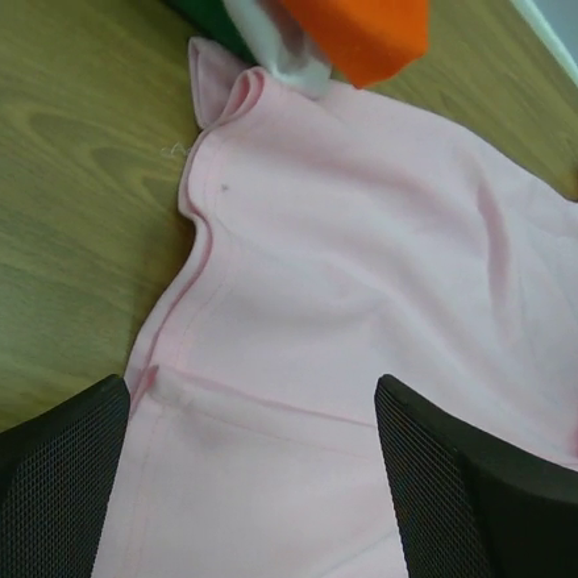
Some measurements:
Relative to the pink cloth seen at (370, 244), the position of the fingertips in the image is lower.
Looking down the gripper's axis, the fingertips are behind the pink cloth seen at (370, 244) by 146 mm.
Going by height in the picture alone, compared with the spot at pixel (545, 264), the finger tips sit lower.
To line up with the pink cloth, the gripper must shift right.
